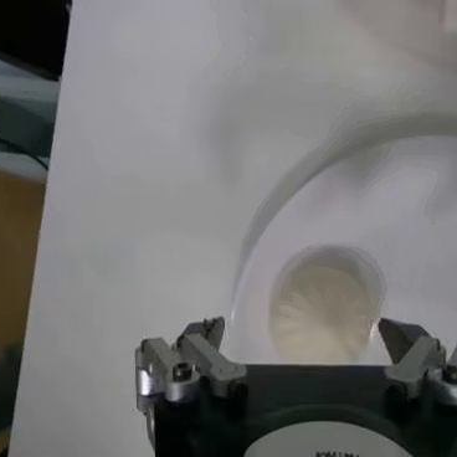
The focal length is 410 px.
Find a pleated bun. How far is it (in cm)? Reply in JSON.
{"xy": [327, 307], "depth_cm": 29.0}
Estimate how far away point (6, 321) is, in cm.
112.0
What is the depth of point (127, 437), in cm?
34.1
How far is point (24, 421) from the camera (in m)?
0.342
